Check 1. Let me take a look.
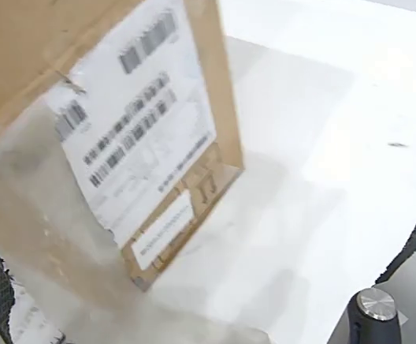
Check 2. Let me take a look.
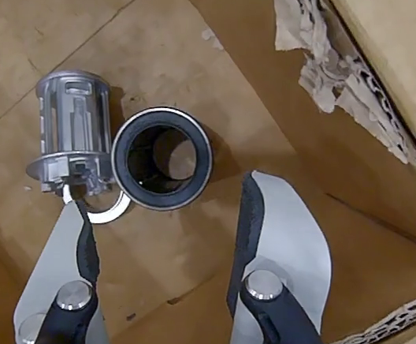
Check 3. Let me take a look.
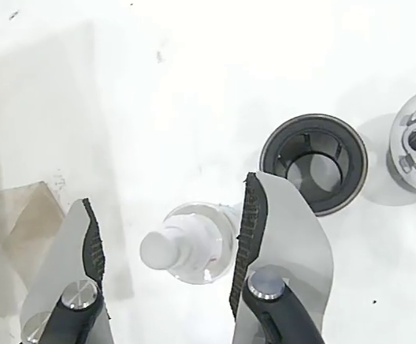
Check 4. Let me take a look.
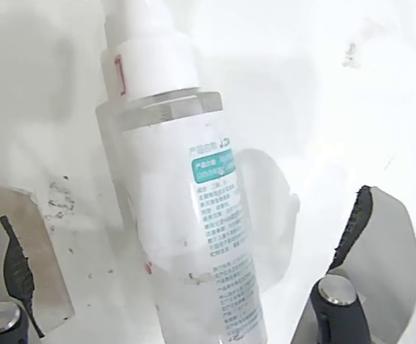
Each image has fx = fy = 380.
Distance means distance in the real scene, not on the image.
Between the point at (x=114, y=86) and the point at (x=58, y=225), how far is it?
About 6.0 cm.
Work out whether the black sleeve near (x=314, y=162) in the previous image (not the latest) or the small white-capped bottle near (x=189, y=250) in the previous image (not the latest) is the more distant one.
The black sleeve is the more distant one.
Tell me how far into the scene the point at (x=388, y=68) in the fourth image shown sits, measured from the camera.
That's 15.5 cm.
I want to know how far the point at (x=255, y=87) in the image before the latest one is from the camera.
The point at (x=255, y=87) in the image before the latest one sits about 27.1 cm away.
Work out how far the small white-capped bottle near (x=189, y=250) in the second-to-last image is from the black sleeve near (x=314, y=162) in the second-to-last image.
Close to 12.7 cm.
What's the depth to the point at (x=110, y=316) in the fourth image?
About 15.7 cm.
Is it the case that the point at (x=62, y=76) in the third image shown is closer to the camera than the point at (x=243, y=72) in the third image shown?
No
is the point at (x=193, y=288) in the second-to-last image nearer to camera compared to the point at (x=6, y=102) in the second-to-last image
Yes
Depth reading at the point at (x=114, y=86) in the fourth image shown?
About 14.7 cm.
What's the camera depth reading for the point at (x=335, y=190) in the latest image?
15.9 cm, roughly.
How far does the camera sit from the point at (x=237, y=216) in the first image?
That's 25.8 cm.
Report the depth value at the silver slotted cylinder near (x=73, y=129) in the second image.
About 21.6 cm.
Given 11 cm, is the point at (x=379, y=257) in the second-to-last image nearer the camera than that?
No
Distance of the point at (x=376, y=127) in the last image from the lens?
The camera is 15.7 cm from the point at (x=376, y=127) in the last image.
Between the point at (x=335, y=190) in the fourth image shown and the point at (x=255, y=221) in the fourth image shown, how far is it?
I'd say 3.7 cm.
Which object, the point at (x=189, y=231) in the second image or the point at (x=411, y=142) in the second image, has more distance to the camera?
That's the point at (x=189, y=231) in the second image.
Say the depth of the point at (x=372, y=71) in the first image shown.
Somewhere near 31.1 cm.
